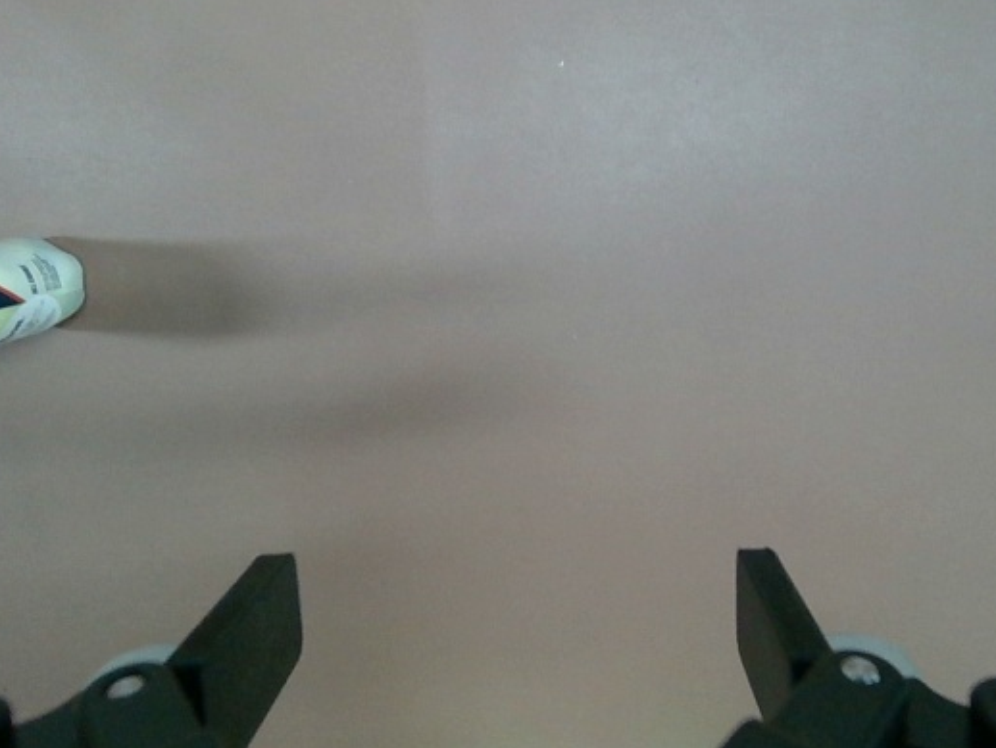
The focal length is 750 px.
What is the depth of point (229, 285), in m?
0.603
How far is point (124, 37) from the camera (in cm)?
57.3
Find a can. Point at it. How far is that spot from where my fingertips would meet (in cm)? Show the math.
Where the fingertips would meet: pixel (518, 564), depth ~ 16.4 cm
Can: pixel (14, 289), depth ~ 50.3 cm
Forward = object depth - fingertip depth = 50.3 - 16.4 = 33.9 cm
Right of the fingertips ~ -36.7 cm
Down from the fingertips ~ -6.2 cm
Distance = sqrt(forward**2 + right**2 + down**2) = sqrt(33.9**2 + (-36.7)**2 + (-6.2)**2) = 50.3 cm
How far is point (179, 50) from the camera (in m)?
0.576
